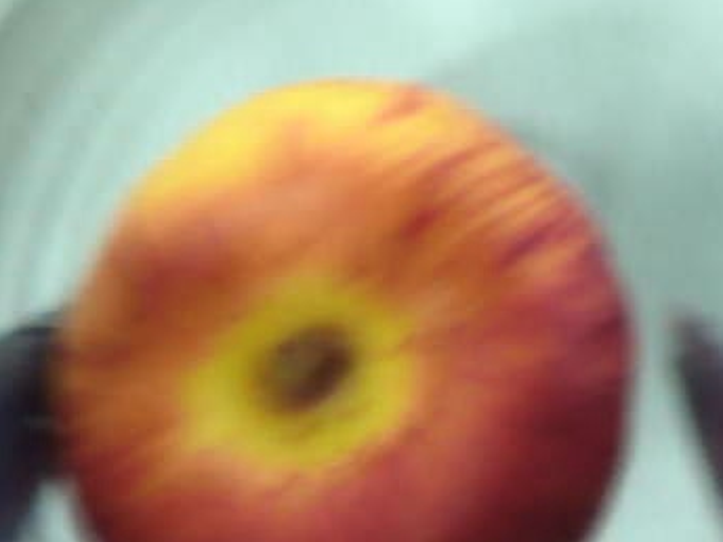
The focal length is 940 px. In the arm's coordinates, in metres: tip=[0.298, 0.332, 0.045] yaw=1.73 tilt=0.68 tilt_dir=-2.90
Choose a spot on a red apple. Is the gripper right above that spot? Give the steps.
Red apple: pixel (343, 353)
Spot straight below the gripper: (381, 322)
Error right in the image ≈ -0.002 m
Error up in the image ≈ -0.007 m
Image right, in the arm's axes = (cos(yaw), sin(yaw)) = (cos(1.73), sin(1.73)) = (-0.159, 0.987)
Image up, in the arm's axes = (-sin(yaw), cos(yaw)) = (-0.987, -0.159)
Move = error right * image right + error up * image up = -0.002 * (-0.159, 0.987) + (-0.007) * (-0.987, -0.159) = (0.007, -0.001) m
New position = tip + move = (0.298, 0.332) + (0.007, -0.001) = (0.305, 0.331) m
Distance to move = sqrt(0.007^2 + (-0.001)^2) = 0.007 m
Lined up (within 0.02 m)? 0.007 < 0.02, so yes
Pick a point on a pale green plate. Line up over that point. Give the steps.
Pale green plate: pixel (703, 15)
Spot straight below the gripper: (381, 322)
Error right in the image ≈ 0.055 m
Error up in the image ≈ 0.056 m
Image right, in the arm's axes = (cos(yaw), sin(yaw)) = (cos(1.73), sin(1.73)) = (-0.159, 0.987)
Image up, in the arm's axes = (-sin(yaw), cos(yaw)) = (-0.987, -0.159)
Move = error right * image right + error up * image up = 0.055 * (-0.159, 0.987) + 0.056 * (-0.987, -0.159) = (-0.064, 0.045) m
New position = tip + move = (0.298, 0.332) + (-0.064, 0.045) = (0.234, 0.377) m
Distance to move = sqrt((-0.064)^2 + 0.045^2) = 0.078 m
Lined up before the move (within 0.02 m)? 0.078 >= 0.02, so no
